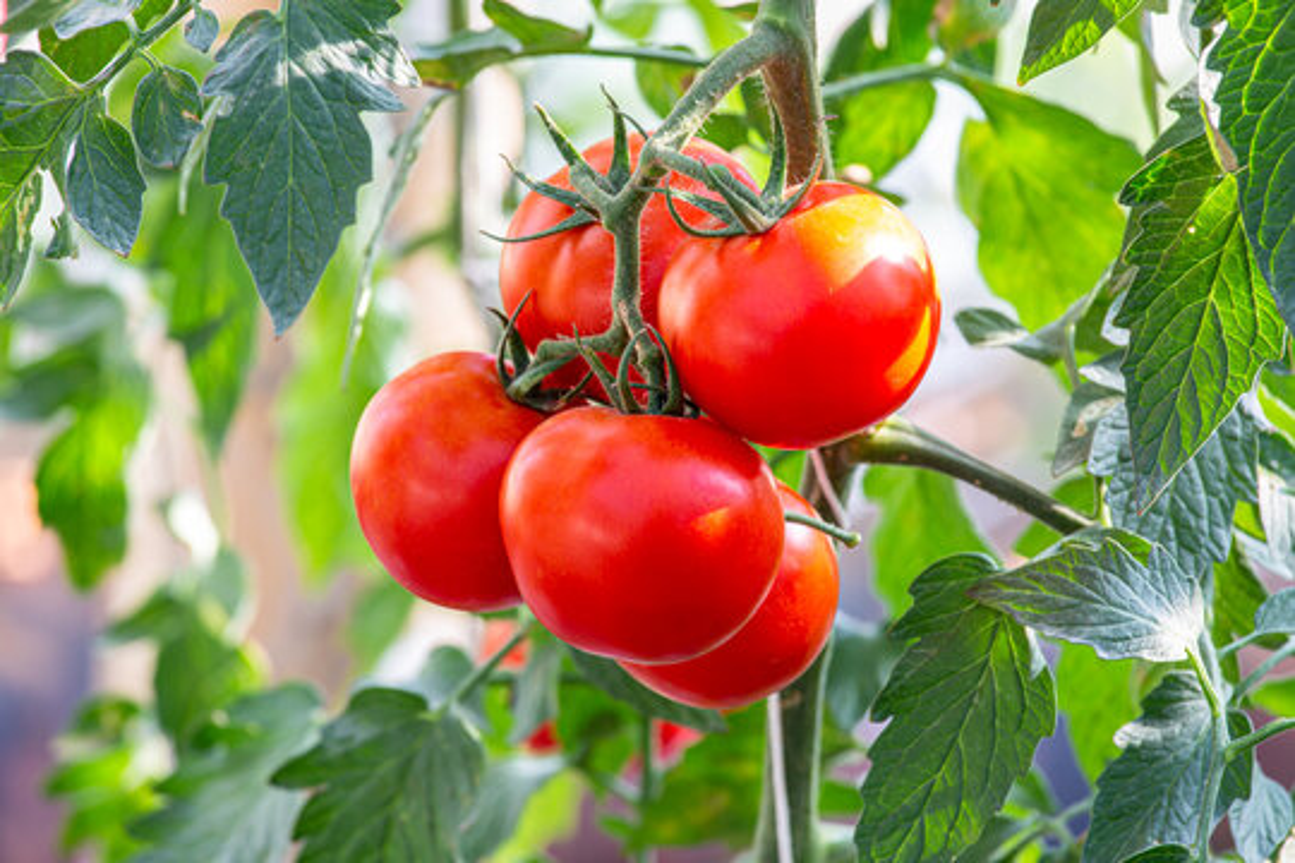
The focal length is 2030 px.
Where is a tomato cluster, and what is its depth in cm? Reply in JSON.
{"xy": [655, 480], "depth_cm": 47.5}
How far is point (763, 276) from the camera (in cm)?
47.3
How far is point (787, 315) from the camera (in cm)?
47.0
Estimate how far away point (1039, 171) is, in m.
0.703
